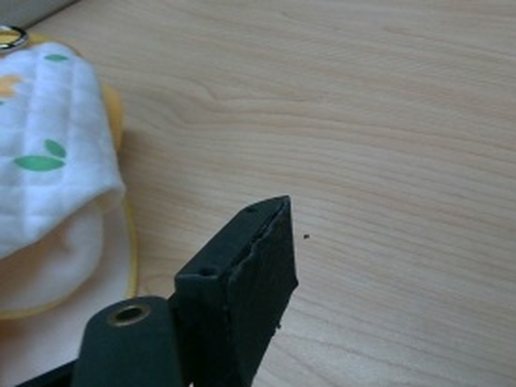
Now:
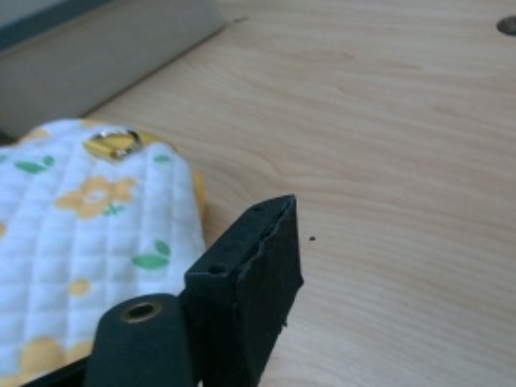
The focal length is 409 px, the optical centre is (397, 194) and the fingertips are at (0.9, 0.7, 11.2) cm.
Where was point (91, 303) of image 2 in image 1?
out of view
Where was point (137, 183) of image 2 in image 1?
[24, 80]
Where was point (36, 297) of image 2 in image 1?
out of view
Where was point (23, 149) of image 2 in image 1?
out of view
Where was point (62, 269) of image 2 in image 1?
out of view
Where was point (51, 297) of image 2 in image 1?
out of view
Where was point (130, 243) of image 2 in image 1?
[11, 142]
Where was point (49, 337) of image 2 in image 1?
out of view
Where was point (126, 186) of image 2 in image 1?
[8, 83]
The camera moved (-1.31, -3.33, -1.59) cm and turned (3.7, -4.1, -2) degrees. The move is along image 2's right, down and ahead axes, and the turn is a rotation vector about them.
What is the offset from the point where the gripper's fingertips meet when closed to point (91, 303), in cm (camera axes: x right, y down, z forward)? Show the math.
In image 1: out of view, so can't triangulate
Estimated depth ≈ 15.2 cm
Right of the camera = (x - centre x) × depth / focal length = (91 - 397) × 15.2 / 409 = -11.4 cm
Down from the camera = (y - centre y) × depth / focal length = (303 - 194) × 15.2 / 409 = 4.1 cm
Offset = (right, down, depth) - fingertips = (-11.4, 4.1, 15.2) - (0.9, 0.7, 11.2) = (-12.3, 3.4, 4.0) cm
Would the fingertips close on that exact spot? no
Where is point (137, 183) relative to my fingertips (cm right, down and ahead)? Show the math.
In image 1: (24, 80)
Lens distortion: small
Corrected for the turn = (24, 80) rotated by (-3.7, 4.1, 2) degrees = (83, 102)
Shift in y = 102 - 183 = -81 px
Pixels from centre = 102 - 194 = -92 px
Depth = (focal length × move down - pixels from centre × move ahead) / shift = (409 × (-3.33) - (-92) × (-1.59)) / (-81) = (-1361.97 - 146.28) / (-81) = -1508.25 / (-81) = 18.6 cm
Right of the camera = (x - centre x) × depth / focal length = (137 - 397) × 18.6 / 409 = -11.8 cm
Down from the camera = (y - centre y) × depth / focal length = (183 - 194) × 18.6 / 409 = -0.5 cm
Offset = (right, down, depth) - fingertips = (-11.8, -0.5, 18.6) - (0.9, 0.7, 11.2) = (-12.7, -1.2, 7.4) cm
Would the fingertips close on that exact spot? no
